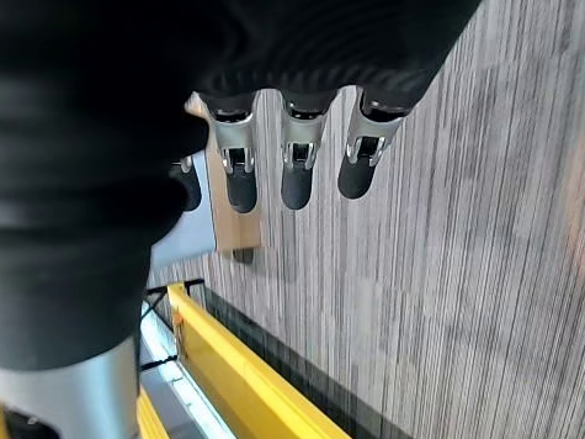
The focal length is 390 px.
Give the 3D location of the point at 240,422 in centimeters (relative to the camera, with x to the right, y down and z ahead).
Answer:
(-15.3, 59.8, 108.5)

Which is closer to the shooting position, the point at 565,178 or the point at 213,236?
the point at 565,178

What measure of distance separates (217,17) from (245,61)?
1.5cm

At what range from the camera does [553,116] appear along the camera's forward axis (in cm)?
51.3

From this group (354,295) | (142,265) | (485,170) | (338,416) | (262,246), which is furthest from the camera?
(262,246)

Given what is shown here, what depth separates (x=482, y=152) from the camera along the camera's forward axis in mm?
590

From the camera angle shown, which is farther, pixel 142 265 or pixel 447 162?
pixel 447 162

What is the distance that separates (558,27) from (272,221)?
2.377 feet

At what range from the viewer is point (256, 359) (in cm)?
99.9

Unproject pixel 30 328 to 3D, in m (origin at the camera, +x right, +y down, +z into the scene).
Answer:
(-0.037, 0.015, 0.053)

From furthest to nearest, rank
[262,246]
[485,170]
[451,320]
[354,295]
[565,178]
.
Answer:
[262,246] > [354,295] > [451,320] > [485,170] > [565,178]

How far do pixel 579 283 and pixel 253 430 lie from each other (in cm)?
85.9

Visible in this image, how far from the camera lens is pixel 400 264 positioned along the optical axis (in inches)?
29.16

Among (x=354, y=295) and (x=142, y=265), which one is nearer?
(x=142, y=265)

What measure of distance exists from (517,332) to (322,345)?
1.669ft

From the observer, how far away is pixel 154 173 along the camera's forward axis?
0.187 ft

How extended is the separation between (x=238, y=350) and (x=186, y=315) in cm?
40.6

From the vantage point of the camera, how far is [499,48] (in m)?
0.550

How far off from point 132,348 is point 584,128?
1.905ft

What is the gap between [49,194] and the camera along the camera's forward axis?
0.048 metres

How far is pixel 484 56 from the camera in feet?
1.859

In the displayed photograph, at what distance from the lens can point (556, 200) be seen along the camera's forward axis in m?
0.522

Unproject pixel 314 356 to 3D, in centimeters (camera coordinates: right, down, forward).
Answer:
(6.1, 37.4, 102.3)
